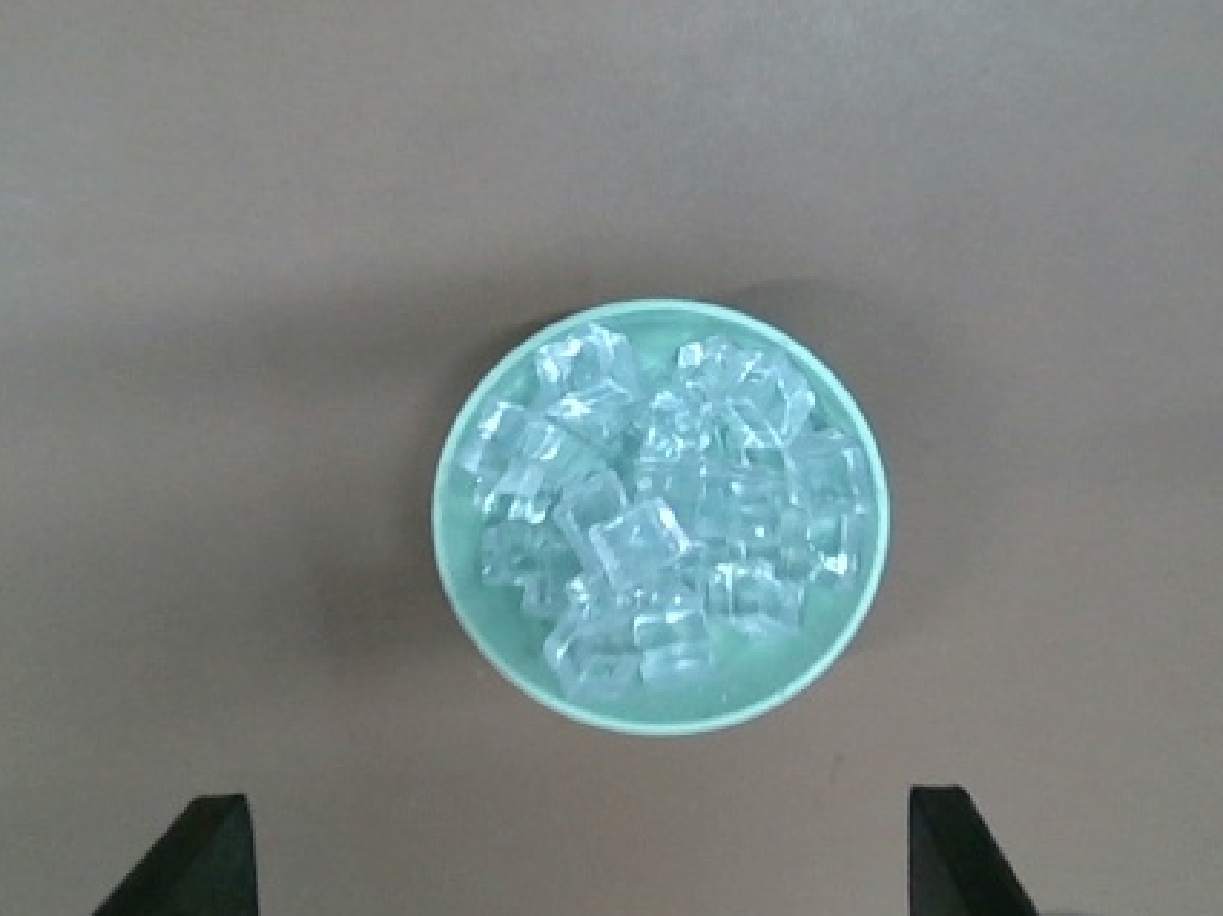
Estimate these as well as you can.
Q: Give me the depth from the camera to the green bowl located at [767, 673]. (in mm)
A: It's 344 millimetres away.
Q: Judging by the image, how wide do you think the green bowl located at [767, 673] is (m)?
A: 0.135 metres wide.
